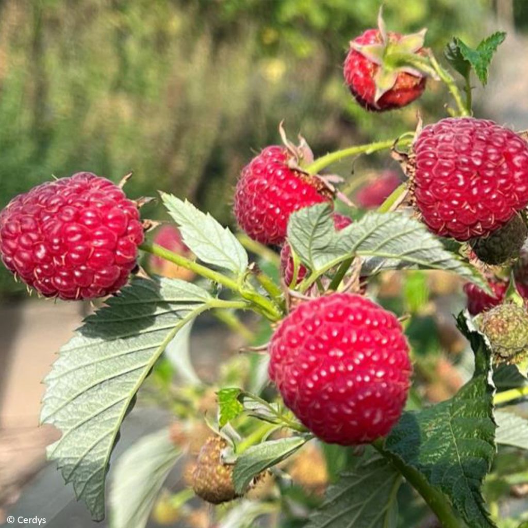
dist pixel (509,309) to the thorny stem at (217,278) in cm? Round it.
5
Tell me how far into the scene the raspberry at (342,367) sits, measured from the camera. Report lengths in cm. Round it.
21
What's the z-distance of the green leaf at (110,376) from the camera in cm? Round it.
23
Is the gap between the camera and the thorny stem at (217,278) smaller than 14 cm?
No
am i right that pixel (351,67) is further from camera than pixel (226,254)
Yes
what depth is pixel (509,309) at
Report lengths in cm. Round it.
24
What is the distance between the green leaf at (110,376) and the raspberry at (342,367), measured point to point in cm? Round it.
4
